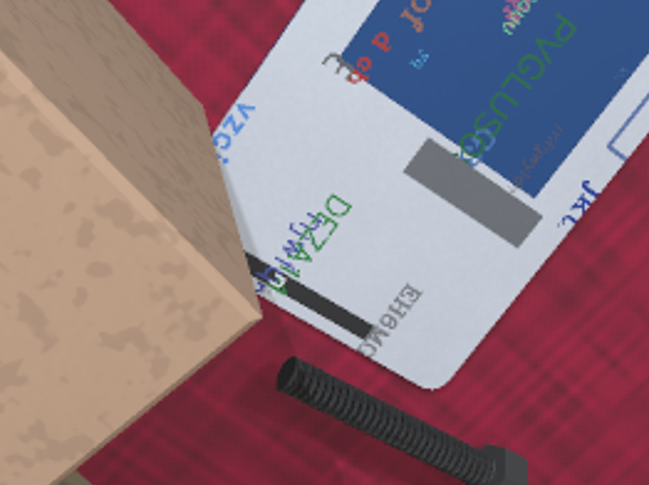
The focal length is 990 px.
Where along the depth axis is the bolt near (x=412, y=434), counting from the camera?
0.153 meters
Please verify whether the lens is less than 0.1 meters from the surface at (x=73, y=184).
yes
What is the depth value of the card near (x=489, y=45)?
0.137 meters
From the camera's viewpoint, is the surface at (x=271, y=377) closer in than the surface at (x=187, y=75)?
no
Depth estimate for the surface at (x=461, y=288), please.
0.152 meters
